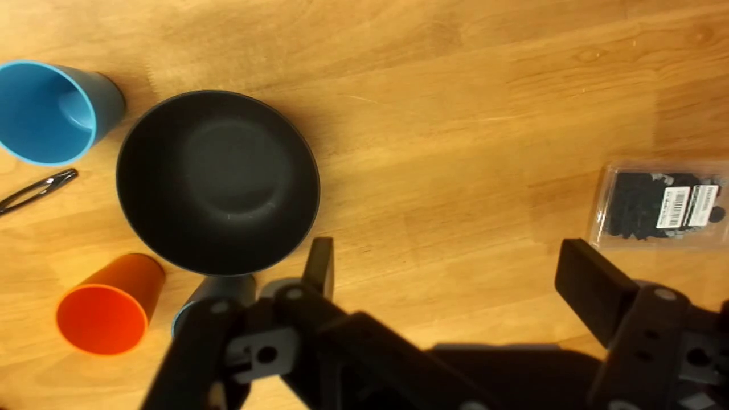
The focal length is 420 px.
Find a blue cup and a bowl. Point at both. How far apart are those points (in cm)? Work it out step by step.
Blue cup: at (62, 111), depth ≈ 38.2 cm
Bowl: at (216, 182), depth ≈ 42.2 cm
Difference in the image plane ≈ 14.1 cm
Depth difference = 42.2 - 38.2 = 4.0 cm
Straight-line distance = √(difference in the image plane² + depth difference²) = √(14.1² + 4.0²) = 14.7 cm
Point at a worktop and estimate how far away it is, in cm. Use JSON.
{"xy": [455, 114], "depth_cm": 43.2}
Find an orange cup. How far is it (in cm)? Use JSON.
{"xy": [111, 304], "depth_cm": 43.4}
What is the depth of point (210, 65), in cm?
38.7
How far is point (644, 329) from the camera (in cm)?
9.3
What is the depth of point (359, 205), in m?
0.454
